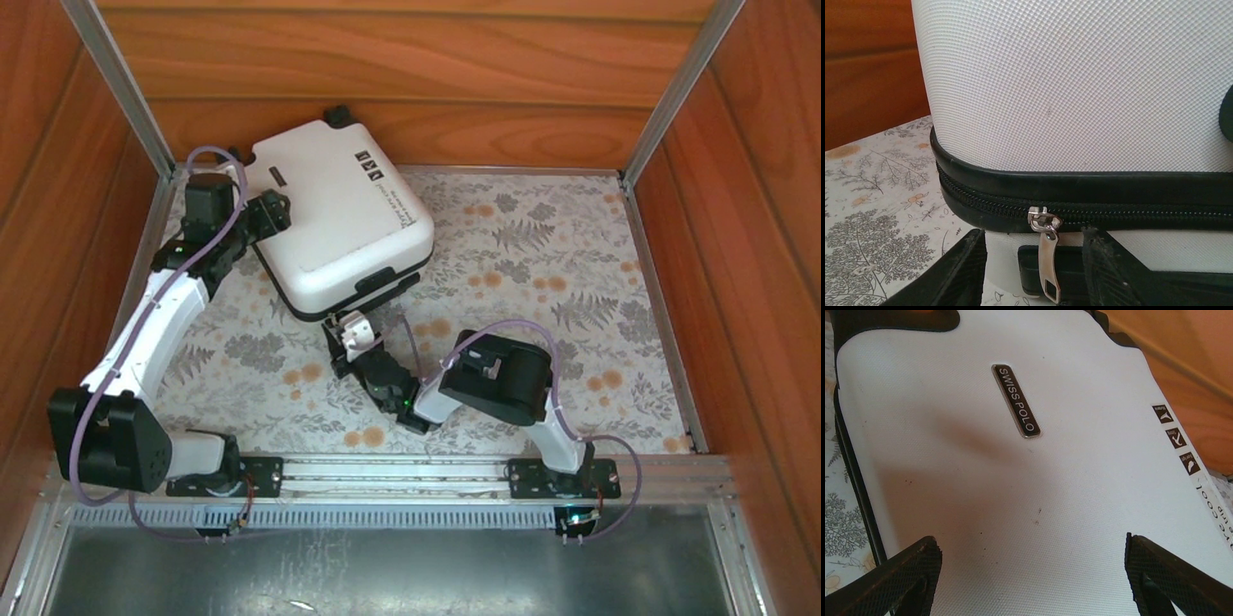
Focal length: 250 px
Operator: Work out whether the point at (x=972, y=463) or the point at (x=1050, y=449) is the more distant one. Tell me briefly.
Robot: It would be the point at (x=1050, y=449).
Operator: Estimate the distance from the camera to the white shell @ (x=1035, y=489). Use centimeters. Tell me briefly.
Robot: It's about 14.9 centimetres away.
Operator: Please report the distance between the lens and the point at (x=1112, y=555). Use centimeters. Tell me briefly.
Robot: Looks like 15.6 centimetres.
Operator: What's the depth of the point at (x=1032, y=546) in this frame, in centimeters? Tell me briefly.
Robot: It's about 13.5 centimetres away.
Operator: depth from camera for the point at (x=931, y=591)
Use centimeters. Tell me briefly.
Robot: Depth: 8.7 centimetres.
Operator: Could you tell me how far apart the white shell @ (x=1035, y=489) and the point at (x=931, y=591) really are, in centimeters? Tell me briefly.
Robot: Roughly 7.8 centimetres in a straight line.
